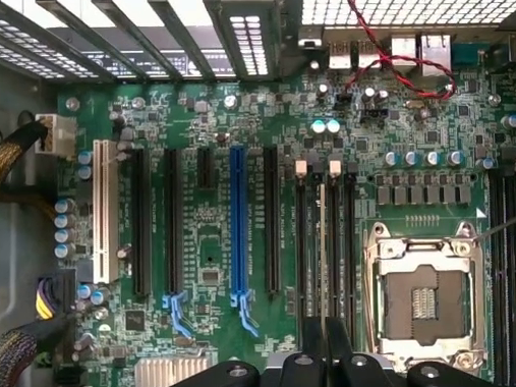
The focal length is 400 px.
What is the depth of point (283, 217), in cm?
25.5
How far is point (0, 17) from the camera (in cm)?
15.8
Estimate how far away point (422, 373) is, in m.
0.101
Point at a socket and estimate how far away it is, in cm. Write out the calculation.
Location: (420, 291)
Opposite edges: (365, 297), (484, 297)
Size in the image = 484 - 365 = 119 px
Physical size ~ 7.7 cm
Distance from the camera = focal length * physical size / size in the image = 400 * 7.7 / 119 = 25.9 cm
